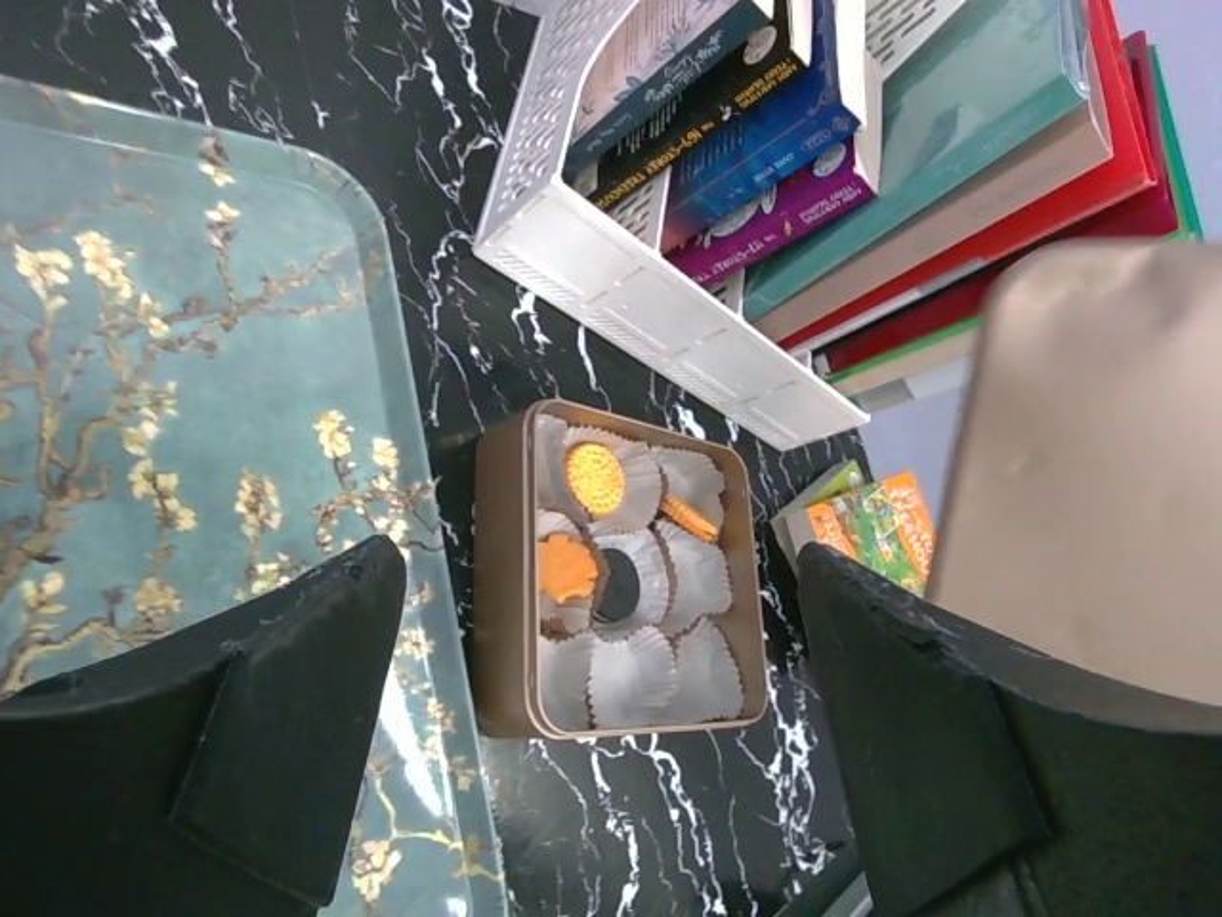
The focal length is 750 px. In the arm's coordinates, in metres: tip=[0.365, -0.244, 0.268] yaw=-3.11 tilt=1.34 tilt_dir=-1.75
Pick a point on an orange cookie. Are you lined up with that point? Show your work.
Orange cookie: at (592, 467)
Spot straight below the gripper: (229, 672)
Error right in the picture ~ 0.191 m
Error up in the picture ~ 0.146 m
Picture right, in the arm's axes = (cos(yaw), sin(yaw)) = (cos(-3.11), sin(-3.11)) = (-1.000, -0.032)
Picture up, in the arm's axes = (-sin(yaw), cos(yaw)) = (0.032, -1.000)
Move = error right * picture right + error up * picture up = 0.191 * (-1.000, -0.032) + 0.146 * (0.032, -1.000) = (-0.186, -0.152) m
New position = tip + move = (0.365, -0.244) + (-0.186, -0.152) = (0.179, -0.396) m
Distance to move = sqrt((-0.186)**2 + (-0.152)**2) = 0.240 m
Lined up (within 0.02 m)? 0.240 >= 0.02, so no
